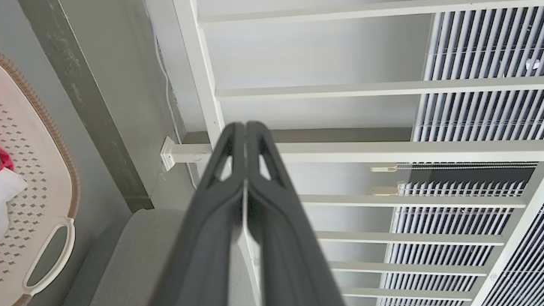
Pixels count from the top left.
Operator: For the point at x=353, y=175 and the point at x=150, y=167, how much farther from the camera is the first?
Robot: approximately 0.309 m
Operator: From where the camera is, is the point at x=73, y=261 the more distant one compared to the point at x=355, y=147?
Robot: no
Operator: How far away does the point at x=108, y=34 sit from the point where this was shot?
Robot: approximately 0.695 m
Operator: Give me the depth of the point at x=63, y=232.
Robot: approximately 0.662 m
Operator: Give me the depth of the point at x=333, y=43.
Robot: approximately 0.998 m
